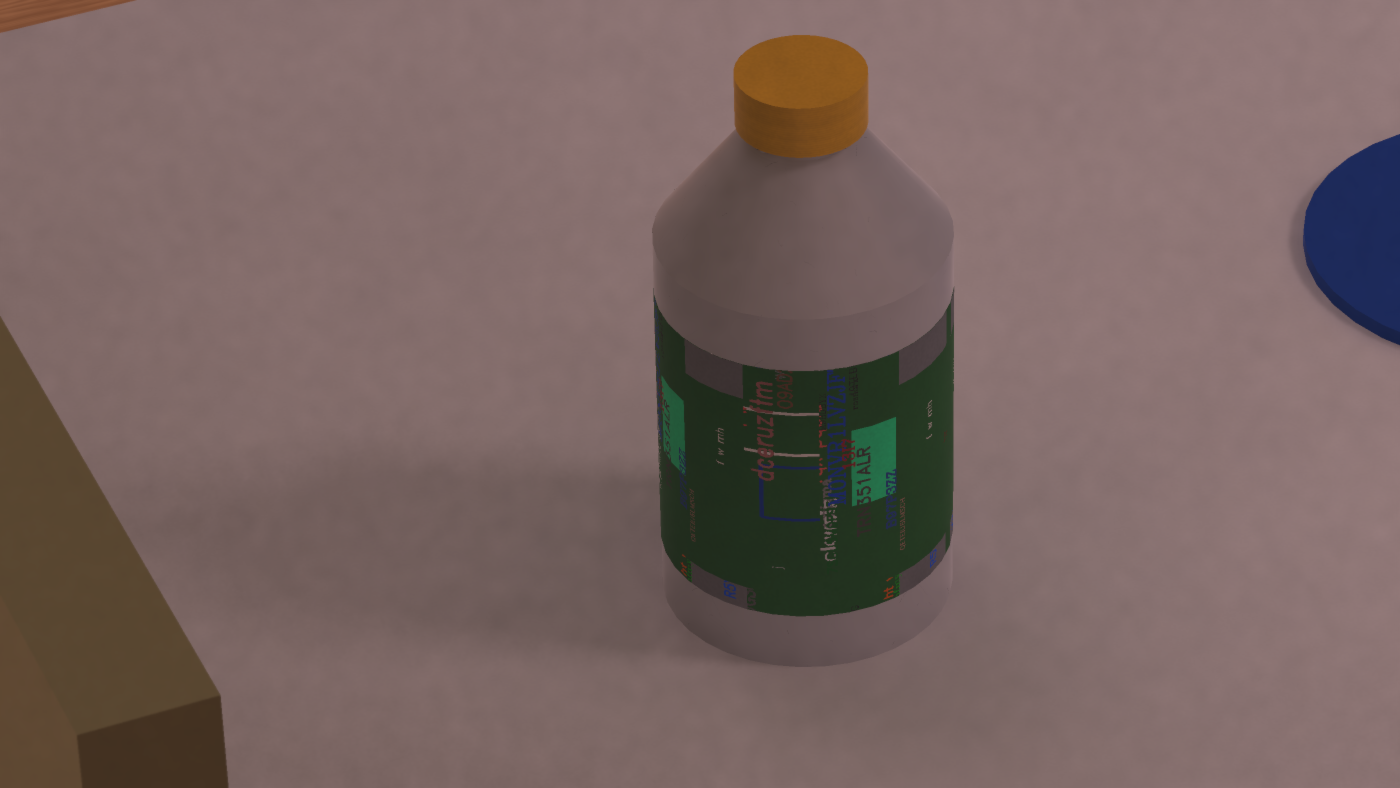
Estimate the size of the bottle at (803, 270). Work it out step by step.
Actual size ≈ 15.0 cm
Edges: (803, 35), (803, 666)
Apparent size = 666 - 35 = 631 px
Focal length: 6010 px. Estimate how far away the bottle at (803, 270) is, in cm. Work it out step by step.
Distance from the camera = focal length · actual size / apparent size = 6010 · 15.0 / 631 = 142.9 cm
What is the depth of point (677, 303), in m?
1.348
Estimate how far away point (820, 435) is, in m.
1.351
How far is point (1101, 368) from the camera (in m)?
1.482
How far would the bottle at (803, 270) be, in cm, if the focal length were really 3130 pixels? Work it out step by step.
Distance from the camera = focal length · actual size / apparent size = 3130 · 15.0 / 631 = 74.4 cm
